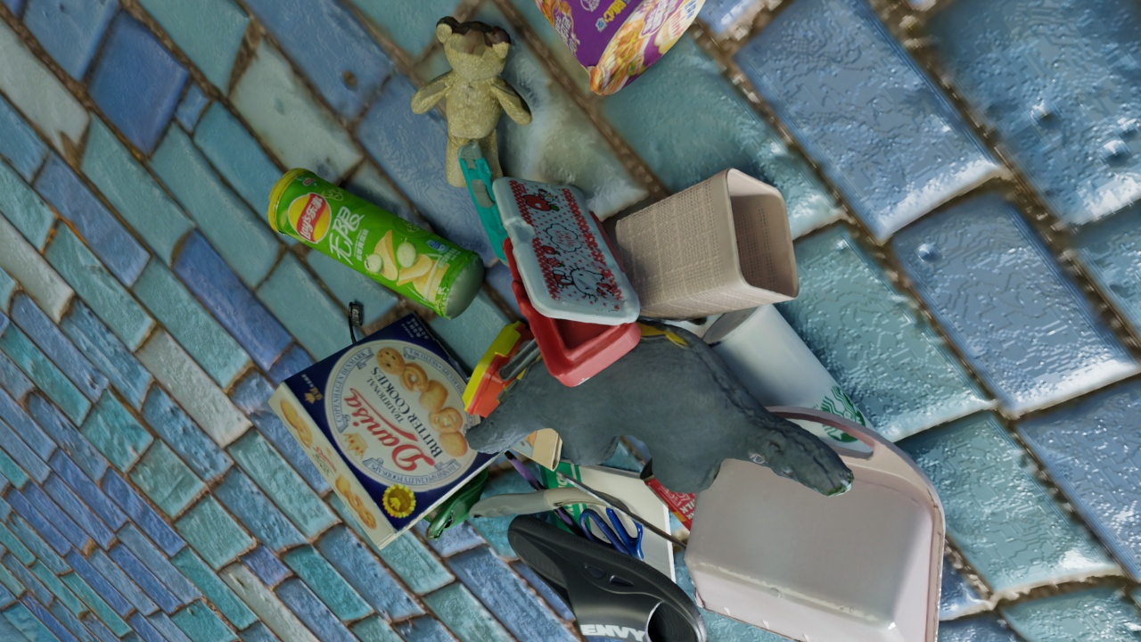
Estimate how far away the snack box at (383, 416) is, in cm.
82.5
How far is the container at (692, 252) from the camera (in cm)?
63.2
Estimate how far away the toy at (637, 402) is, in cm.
67.0
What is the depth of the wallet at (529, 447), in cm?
88.0
